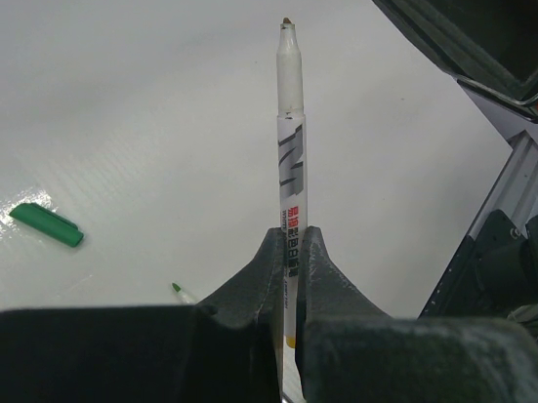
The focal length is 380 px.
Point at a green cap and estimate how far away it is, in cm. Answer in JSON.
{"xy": [33, 215], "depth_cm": 23.7}
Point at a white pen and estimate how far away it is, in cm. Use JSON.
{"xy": [291, 120], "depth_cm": 12.4}
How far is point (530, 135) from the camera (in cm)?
61.0
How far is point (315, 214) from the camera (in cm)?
35.4
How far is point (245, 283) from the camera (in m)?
0.090
